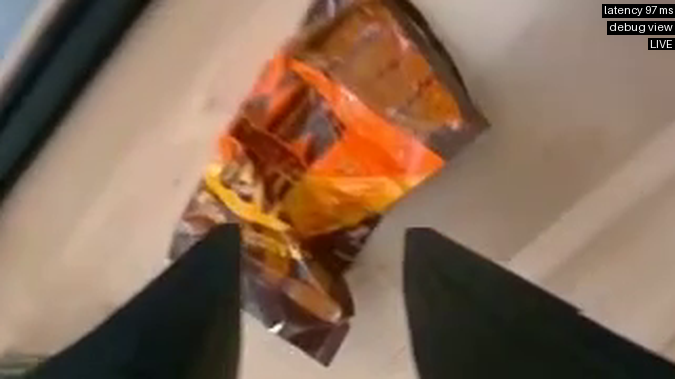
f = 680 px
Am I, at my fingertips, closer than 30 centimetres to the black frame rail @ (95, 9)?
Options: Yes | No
Yes

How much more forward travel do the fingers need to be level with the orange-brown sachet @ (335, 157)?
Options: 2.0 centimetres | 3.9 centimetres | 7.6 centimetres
7.6 centimetres

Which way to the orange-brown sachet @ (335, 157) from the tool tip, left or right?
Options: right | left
right

